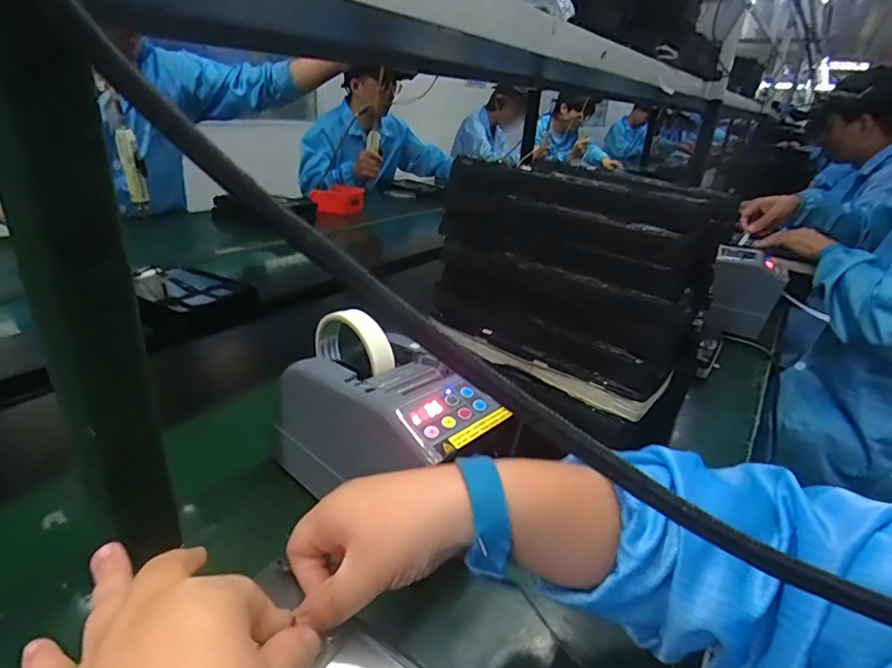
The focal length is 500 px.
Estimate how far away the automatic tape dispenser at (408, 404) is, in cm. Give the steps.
Edge pixels: (319, 321), (483, 435)
True span ≈ 16.4 cm
Span in the image = √((483 − 319)² + (435 − 321)²) = 200 px
Distance from the camera = focal length × true span / span in the image = 500 × 16.4 / 200 = 41.0 cm
